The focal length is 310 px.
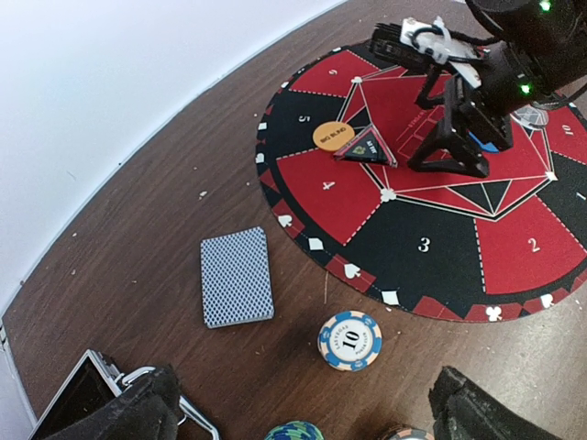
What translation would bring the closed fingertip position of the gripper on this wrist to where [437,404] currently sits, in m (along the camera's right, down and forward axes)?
(0.045, 0.006, -0.007)

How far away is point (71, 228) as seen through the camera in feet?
1.21

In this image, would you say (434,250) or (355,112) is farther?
(355,112)

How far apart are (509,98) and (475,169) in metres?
0.07

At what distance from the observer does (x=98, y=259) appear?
32.8 centimetres

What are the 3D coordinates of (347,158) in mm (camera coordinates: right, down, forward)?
(49, -78, 328)

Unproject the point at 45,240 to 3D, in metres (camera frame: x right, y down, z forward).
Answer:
(-0.408, 0.018, 0.375)

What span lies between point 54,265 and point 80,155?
0.547ft

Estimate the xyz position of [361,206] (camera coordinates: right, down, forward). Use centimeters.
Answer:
(5.9, -2.2, 29.7)

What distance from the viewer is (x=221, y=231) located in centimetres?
31.4

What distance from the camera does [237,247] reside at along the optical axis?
283 millimetres

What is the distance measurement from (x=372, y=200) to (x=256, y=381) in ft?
0.66

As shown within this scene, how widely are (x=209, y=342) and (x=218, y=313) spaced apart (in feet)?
0.10

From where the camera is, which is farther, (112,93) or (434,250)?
(112,93)

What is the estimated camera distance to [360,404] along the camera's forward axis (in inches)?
8.30

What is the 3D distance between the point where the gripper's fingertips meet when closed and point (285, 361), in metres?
0.16

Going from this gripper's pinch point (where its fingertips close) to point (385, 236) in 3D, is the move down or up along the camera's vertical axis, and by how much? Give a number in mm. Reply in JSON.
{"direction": "up", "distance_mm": 46}

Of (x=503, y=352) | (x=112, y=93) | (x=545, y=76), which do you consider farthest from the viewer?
(x=112, y=93)

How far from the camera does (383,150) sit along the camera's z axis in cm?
32.2

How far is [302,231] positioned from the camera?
0.29 meters

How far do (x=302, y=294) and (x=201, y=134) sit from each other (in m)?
0.28

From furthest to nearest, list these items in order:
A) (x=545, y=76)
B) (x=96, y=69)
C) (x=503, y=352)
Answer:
(x=96, y=69) > (x=503, y=352) > (x=545, y=76)

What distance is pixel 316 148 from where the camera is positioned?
0.35 metres

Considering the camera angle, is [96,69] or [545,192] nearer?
[545,192]

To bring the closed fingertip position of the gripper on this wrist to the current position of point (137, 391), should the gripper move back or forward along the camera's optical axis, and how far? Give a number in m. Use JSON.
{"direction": "back", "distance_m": 0.021}

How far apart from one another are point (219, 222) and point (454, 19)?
2.016 ft

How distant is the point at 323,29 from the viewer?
517 millimetres
